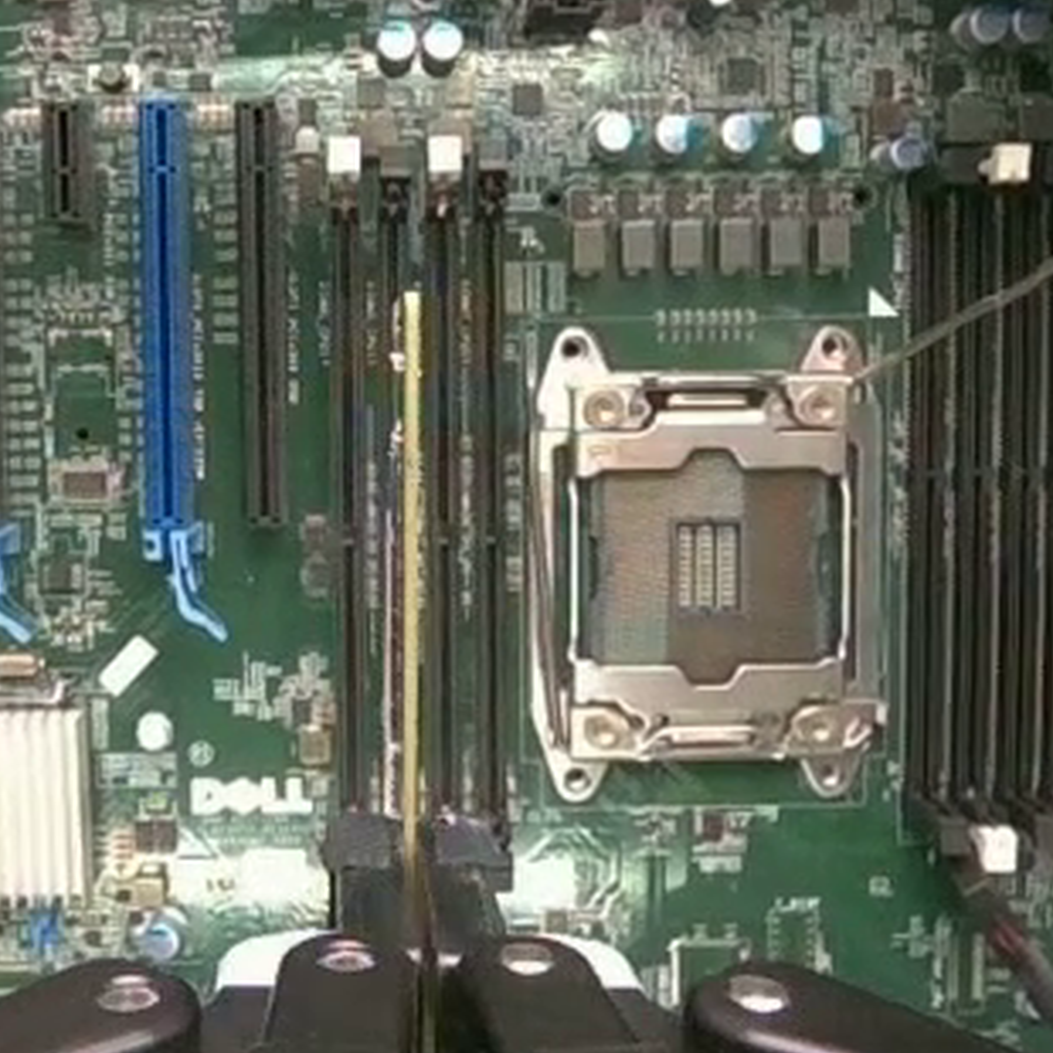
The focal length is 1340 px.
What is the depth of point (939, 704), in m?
0.292
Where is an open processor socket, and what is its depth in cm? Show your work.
Pixel: (704, 555)
Edges: (702, 376), (708, 760)
Span in pixels = sqrt((708 - 702)^2 + (760 - 376)^2) = 384 px
Real span ≈ 8.3 cm
Distance from the camera = focal length * real span / span in pixels = 1340 * 8.3 / 384 = 29.0 cm
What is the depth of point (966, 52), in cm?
28.7
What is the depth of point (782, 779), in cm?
29.6
